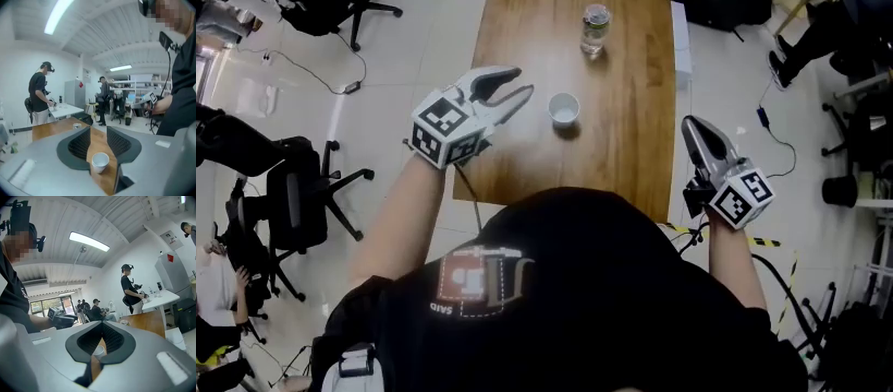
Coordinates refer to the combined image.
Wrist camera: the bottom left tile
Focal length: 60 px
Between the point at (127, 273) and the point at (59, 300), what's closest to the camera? the point at (127, 273)
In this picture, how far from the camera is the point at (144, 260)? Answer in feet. 4.4 ft
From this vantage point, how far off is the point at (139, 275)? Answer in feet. 5.2 ft
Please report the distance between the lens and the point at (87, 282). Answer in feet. 13.4 ft
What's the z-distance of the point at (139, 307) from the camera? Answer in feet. 3.3 ft
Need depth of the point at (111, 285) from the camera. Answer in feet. 8.2 ft
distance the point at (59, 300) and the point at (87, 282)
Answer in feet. 9.3 ft
